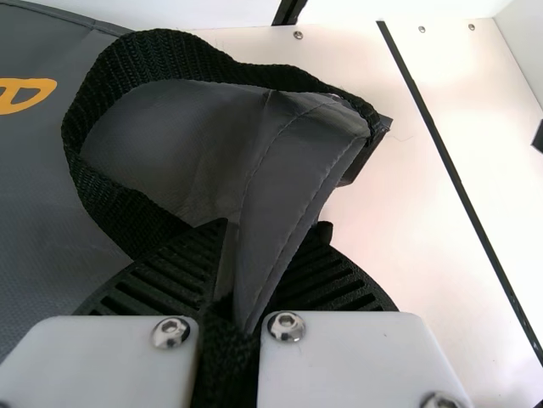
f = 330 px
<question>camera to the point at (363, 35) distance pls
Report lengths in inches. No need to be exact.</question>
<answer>Maybe 20in.</answer>
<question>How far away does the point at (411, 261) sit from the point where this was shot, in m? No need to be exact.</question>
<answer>Maybe 0.41m.</answer>
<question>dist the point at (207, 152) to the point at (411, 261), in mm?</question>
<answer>Estimated: 287mm.</answer>
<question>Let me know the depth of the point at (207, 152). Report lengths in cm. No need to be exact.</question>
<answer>28cm or so.</answer>
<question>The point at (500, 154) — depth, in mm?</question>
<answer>The camera is 528mm from the point at (500, 154).</answer>
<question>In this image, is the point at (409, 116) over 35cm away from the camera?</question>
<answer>yep</answer>
